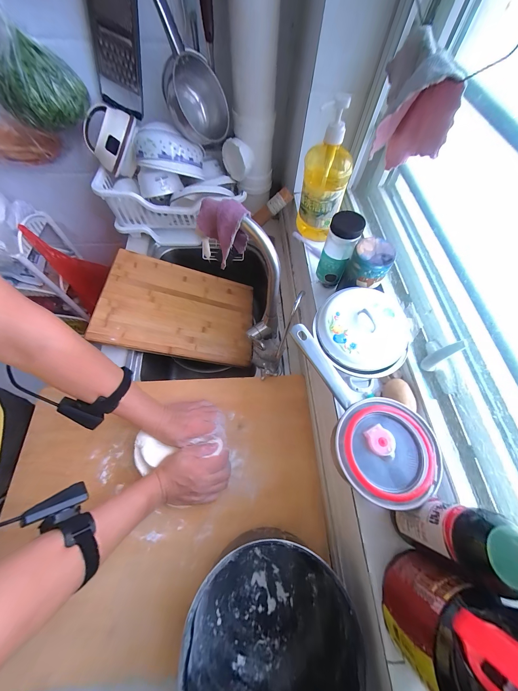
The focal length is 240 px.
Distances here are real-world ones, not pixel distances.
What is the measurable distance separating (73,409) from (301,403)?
0.453 metres

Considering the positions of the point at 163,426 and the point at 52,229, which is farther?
the point at 52,229

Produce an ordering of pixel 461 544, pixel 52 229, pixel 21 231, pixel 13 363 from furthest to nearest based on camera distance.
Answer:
pixel 52 229 > pixel 21 231 > pixel 13 363 > pixel 461 544

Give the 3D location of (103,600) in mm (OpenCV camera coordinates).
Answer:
(-273, 448, 419)

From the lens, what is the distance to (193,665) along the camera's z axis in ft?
1.080

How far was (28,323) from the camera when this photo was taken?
0.286 metres

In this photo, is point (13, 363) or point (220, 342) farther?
point (220, 342)

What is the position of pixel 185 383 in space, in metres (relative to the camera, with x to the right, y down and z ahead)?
(-0.184, 0.094, 0.592)

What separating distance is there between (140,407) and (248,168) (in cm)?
76.5

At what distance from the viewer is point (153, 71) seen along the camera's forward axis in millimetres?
614

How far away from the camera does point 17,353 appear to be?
0.961 feet

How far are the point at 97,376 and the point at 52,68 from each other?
801 millimetres

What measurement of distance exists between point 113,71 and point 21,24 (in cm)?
18.1

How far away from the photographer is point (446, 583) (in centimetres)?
25.0

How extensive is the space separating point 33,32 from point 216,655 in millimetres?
1335

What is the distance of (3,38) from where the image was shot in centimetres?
54.1

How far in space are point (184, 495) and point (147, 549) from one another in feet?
0.434

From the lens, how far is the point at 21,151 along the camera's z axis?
740 millimetres

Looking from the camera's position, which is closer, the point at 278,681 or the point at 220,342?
the point at 278,681

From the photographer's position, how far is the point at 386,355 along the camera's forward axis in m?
0.391

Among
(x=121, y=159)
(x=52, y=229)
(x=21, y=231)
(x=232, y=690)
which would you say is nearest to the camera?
(x=232, y=690)

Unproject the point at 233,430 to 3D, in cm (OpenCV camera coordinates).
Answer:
(-6.1, 19.9, 55.6)

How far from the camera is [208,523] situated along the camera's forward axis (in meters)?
0.478
